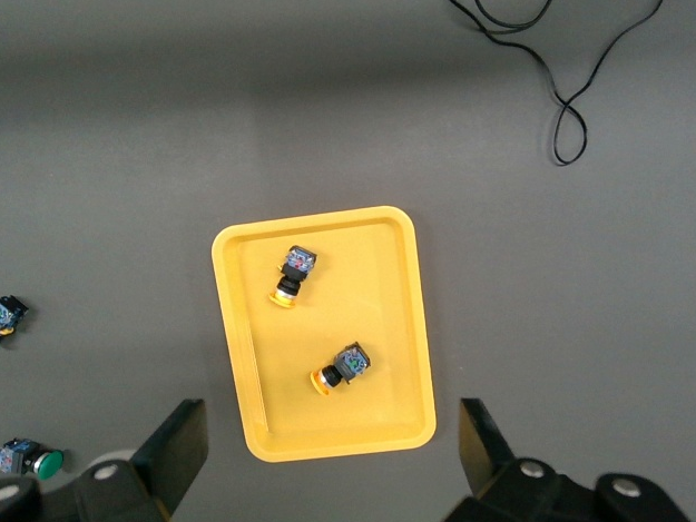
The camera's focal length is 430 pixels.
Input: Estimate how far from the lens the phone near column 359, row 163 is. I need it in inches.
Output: No phone in view, so I can't say.
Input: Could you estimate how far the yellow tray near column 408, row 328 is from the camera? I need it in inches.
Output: 23.4 in
